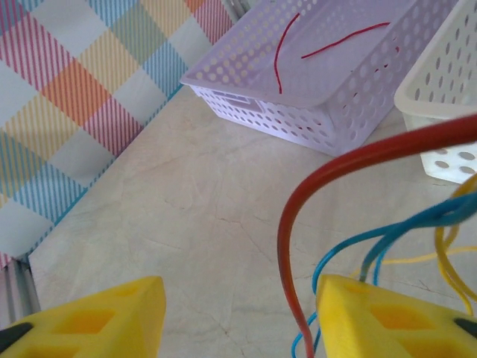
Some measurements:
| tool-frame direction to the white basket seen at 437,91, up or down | up |
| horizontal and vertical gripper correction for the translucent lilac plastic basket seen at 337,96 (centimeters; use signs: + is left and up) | -7.4, 3.2 |
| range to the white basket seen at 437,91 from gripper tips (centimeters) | 20.5 |
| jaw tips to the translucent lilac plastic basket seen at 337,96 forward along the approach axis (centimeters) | 15.6 |
